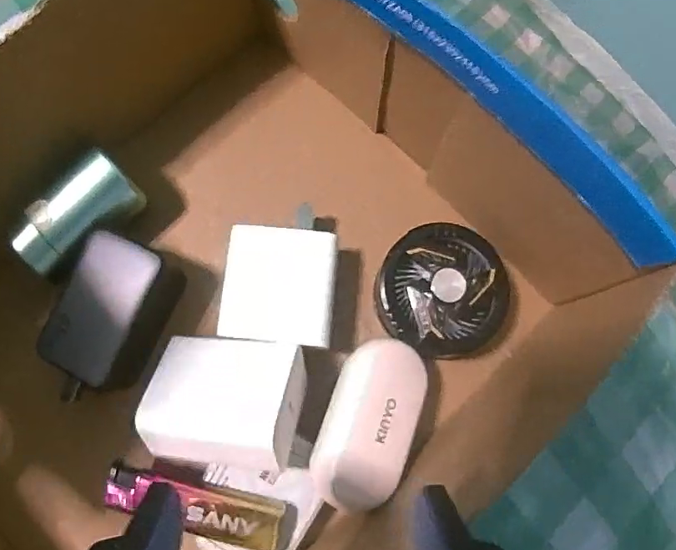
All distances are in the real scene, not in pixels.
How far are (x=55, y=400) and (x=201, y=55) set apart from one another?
0.194 metres

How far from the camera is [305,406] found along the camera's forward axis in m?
0.225

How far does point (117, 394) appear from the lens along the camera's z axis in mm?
229

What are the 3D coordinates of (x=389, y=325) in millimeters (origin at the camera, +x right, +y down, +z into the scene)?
(21, 21, 214)

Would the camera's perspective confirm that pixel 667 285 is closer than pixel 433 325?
Yes

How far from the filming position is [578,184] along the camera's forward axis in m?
0.157

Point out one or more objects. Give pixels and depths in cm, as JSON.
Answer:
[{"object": "lighter", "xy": [200, 504], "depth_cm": 19.0}, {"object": "oval case", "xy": [371, 425], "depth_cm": 19.3}]

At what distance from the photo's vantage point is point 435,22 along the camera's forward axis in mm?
155

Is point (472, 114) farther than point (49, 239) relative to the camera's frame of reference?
No

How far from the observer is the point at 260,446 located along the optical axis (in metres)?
0.178

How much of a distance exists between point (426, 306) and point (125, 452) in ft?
0.513

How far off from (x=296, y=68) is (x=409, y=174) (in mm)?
86

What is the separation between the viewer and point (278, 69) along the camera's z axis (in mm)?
269

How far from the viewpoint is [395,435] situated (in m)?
0.196

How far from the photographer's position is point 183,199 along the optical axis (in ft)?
0.823

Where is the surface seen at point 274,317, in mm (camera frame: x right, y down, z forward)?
(-26, 17, 211)

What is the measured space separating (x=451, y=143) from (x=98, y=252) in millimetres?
156

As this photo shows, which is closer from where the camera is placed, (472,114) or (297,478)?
(472,114)
